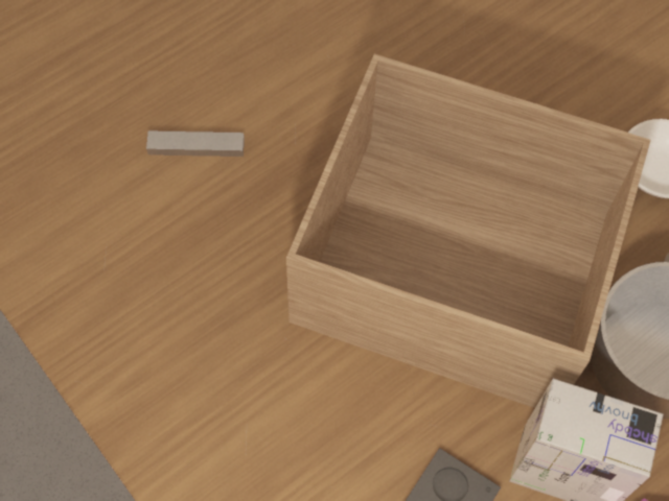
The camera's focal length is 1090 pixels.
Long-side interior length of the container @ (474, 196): 23.9 centimetres
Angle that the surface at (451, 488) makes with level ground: 0°
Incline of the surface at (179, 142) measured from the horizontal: 0°
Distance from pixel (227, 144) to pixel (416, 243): 20.9 centimetres
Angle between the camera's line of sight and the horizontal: 64°
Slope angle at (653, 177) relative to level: 0°
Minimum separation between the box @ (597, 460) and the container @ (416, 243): 2.0 centimetres
